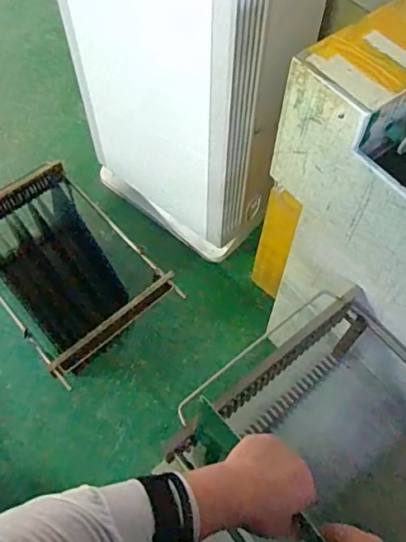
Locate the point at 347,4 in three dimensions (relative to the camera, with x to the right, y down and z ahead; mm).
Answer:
(374, -689, 1262)

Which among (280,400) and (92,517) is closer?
(92,517)

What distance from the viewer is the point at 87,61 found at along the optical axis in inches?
57.12

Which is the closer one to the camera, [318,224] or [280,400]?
[318,224]

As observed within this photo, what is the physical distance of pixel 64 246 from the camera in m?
1.733

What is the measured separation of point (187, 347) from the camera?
1.651 metres

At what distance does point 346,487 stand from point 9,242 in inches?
49.52

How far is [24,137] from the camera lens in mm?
2081

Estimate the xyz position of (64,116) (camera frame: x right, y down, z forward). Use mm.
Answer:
(-571, -646, 2117)

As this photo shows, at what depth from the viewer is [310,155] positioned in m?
0.799

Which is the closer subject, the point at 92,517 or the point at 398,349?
the point at 92,517

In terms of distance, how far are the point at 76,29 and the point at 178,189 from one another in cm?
60.0

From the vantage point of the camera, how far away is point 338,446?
3.472ft

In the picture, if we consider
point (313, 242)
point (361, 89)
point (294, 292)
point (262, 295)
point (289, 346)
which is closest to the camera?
point (361, 89)

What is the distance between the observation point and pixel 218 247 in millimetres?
1758

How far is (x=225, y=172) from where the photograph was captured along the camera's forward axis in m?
1.369

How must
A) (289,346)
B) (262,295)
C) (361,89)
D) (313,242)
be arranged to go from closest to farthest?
(361,89)
(289,346)
(313,242)
(262,295)

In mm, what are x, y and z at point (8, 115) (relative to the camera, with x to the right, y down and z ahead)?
(-811, -660, 2145)

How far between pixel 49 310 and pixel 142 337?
32.5cm

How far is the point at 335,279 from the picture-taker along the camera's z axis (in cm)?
96.7

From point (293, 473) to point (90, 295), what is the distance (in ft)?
4.109

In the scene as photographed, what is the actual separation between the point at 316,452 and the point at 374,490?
0.126 meters

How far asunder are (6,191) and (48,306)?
397mm
